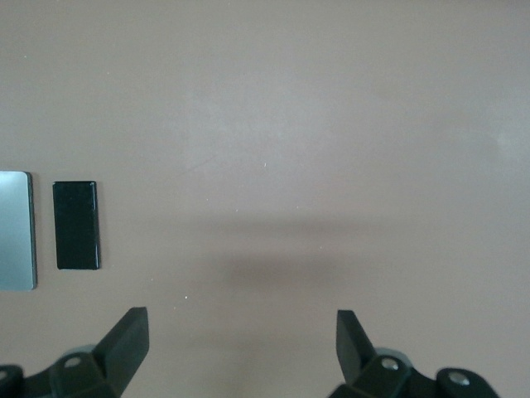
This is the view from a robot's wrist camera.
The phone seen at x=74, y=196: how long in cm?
16 centimetres
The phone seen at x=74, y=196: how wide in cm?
8 centimetres
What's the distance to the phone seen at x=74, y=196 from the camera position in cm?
56 centimetres
